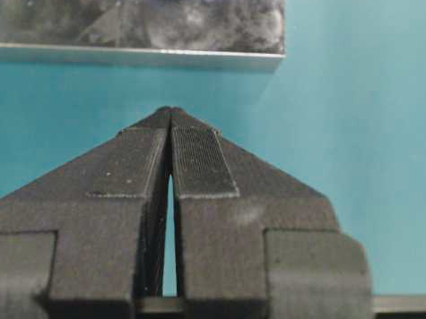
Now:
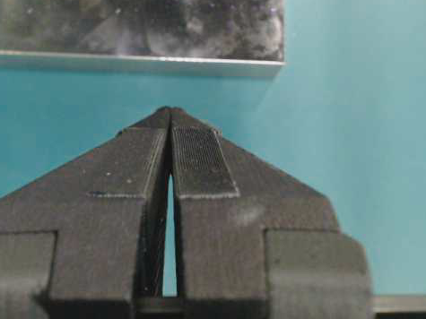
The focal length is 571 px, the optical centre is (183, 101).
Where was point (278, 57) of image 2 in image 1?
[278, 50]
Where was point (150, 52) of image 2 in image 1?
[150, 45]
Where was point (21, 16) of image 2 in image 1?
[20, 9]
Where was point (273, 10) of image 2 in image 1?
[274, 3]
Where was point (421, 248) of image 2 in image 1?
[421, 241]
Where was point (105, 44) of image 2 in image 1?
[105, 37]
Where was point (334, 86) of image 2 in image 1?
[334, 79]
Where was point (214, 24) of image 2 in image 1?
[215, 17]
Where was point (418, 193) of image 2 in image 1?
[418, 186]
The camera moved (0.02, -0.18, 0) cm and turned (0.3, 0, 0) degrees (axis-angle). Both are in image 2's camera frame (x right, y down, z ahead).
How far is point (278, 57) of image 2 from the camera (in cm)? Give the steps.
In image 1: (278, 50)
Lens distortion: small
Without the rotation = (278, 50) rotated by (-0.3, 0, 0) degrees = (278, 53)
Shift in y = 53 - 57 = -4 px, too small to triangulate
Depth ≈ 24.1 cm
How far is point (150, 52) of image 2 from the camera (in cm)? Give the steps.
In image 1: (150, 45)
Lens distortion: small
Without the rotation = (150, 45) rotated by (-0.3, 0, 0) degrees = (150, 48)
Shift in y = 48 - 52 = -4 px, too small to triangulate
Depth ≈ 24.2 cm
